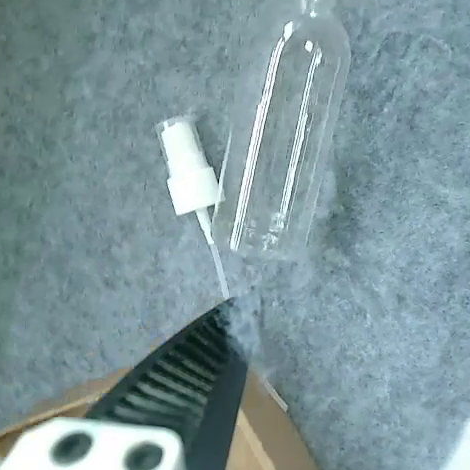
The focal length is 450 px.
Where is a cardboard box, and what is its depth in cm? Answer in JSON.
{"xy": [268, 445], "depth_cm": 20.4}
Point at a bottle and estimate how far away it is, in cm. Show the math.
Location: (292, 82)
Endpoints: (237, 112), (331, 134)
Apparent size = sqrt((331 - 237)^2 + (134 - 112)^2) = 97 px
Physical size ≈ 4.4 cm
Depth = focal length * physical size / apparent size = 450 * 4.4 / 97 = 20.4 cm
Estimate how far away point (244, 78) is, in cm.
19.9
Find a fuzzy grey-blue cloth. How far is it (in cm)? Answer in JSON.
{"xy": [459, 210], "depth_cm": 19.1}
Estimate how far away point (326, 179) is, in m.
0.201
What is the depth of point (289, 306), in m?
0.223
